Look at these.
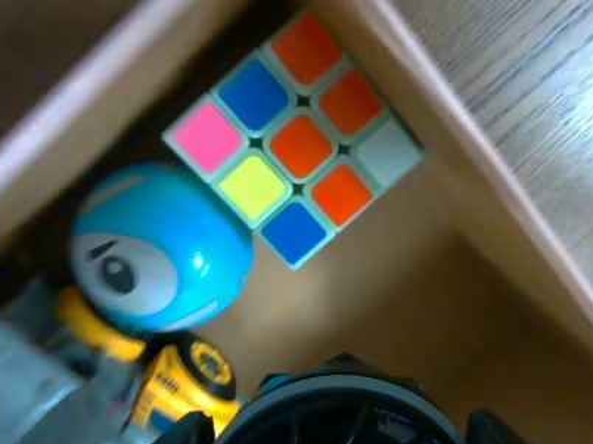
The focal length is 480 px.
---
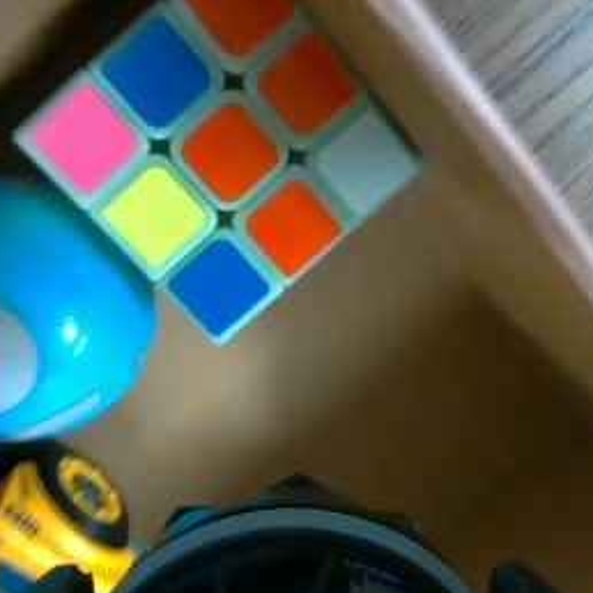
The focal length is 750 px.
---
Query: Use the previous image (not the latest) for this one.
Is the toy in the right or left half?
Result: Left.
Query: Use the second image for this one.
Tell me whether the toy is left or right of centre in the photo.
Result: Left.
